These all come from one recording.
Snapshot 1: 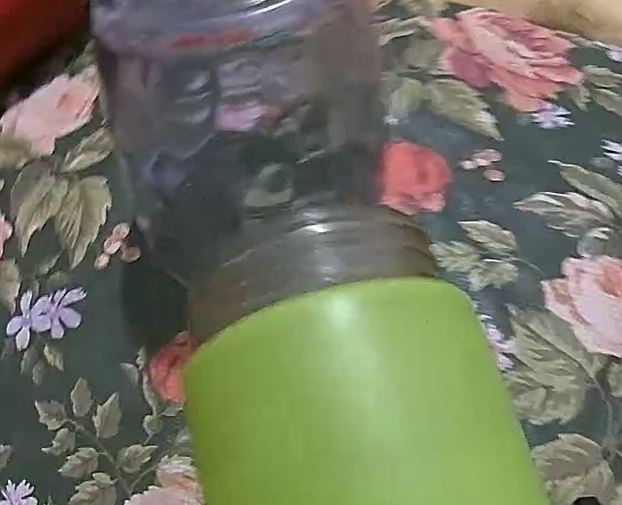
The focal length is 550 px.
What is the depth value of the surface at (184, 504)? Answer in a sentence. Its depth is about 12.5 centimeters.
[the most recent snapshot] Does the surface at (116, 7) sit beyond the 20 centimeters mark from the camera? no
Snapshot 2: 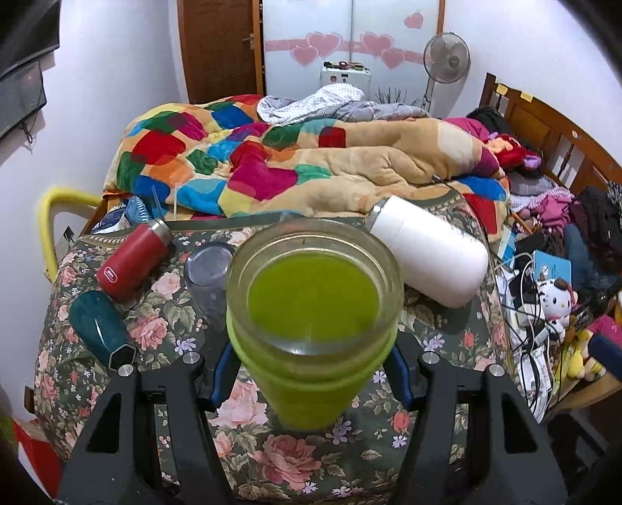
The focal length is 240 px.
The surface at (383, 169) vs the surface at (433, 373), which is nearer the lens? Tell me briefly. Closer: the surface at (433, 373)
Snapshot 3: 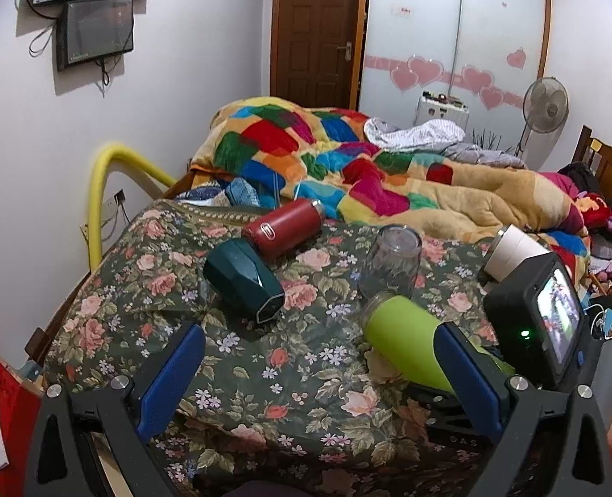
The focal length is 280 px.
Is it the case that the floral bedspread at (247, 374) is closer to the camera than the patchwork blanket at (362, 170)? yes
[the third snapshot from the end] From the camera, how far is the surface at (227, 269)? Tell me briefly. About 8.8 centimeters.
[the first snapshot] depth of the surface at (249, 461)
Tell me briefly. Depth: 7.5 centimeters.
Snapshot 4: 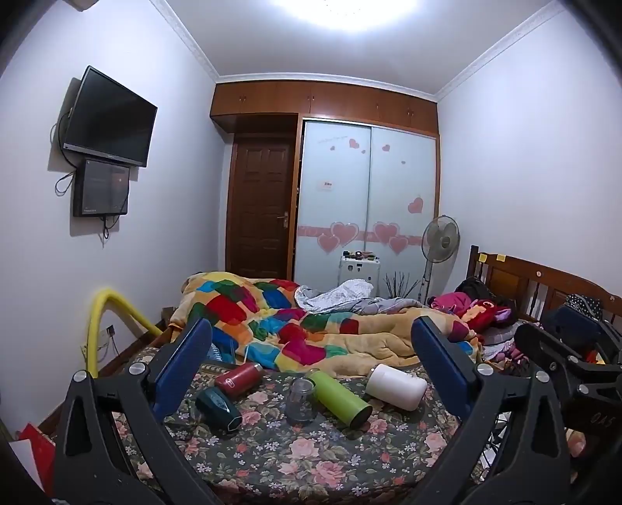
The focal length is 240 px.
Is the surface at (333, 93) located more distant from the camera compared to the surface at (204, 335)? yes
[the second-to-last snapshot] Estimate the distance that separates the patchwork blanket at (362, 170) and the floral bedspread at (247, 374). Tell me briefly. Roughly 62.2 centimeters.
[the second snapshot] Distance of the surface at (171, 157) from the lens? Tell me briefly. 55.4 centimeters from the camera.
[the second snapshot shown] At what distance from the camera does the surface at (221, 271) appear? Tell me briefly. Approximately 19.3 centimeters.
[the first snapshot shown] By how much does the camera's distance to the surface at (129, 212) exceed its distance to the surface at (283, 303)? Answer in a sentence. It's 8.9 centimeters deeper.
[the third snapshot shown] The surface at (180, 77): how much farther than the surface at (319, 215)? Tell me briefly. Looks like 93.2 centimeters.
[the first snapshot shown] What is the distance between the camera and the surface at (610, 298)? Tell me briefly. About 14.6 centimeters from the camera.
